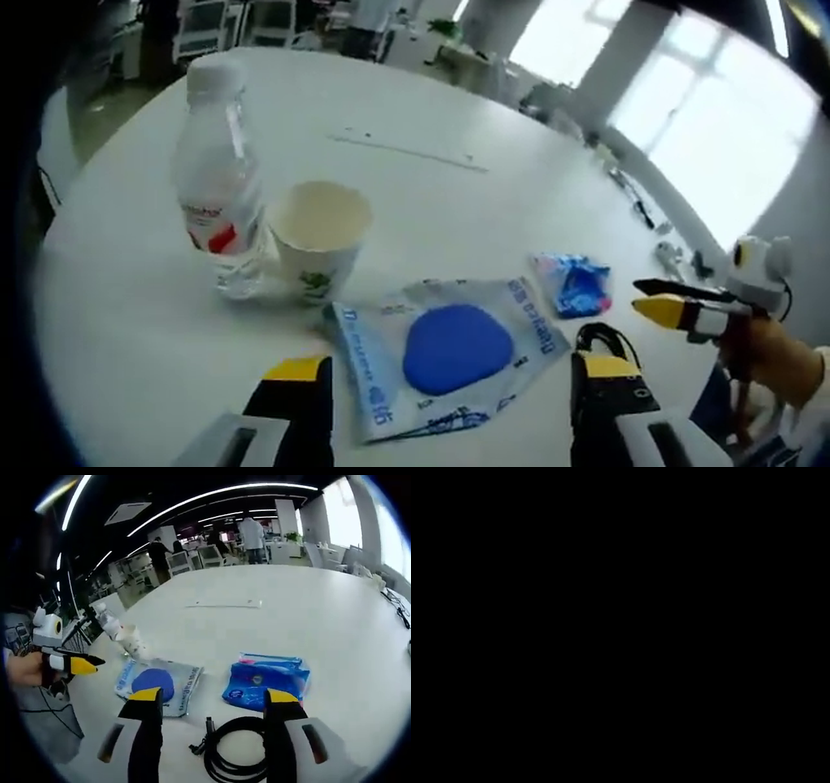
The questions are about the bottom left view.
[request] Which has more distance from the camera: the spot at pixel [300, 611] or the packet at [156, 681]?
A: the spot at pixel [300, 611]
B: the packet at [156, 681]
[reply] A
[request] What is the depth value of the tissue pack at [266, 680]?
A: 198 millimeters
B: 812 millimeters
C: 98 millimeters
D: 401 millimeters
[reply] A
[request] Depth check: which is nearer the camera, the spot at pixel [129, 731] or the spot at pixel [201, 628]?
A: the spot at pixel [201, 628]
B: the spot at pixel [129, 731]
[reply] B
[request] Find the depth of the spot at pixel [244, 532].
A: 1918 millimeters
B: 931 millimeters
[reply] A
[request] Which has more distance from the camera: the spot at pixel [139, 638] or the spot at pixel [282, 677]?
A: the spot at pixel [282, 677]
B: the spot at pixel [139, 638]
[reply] B
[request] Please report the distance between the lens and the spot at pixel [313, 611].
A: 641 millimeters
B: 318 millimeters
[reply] B
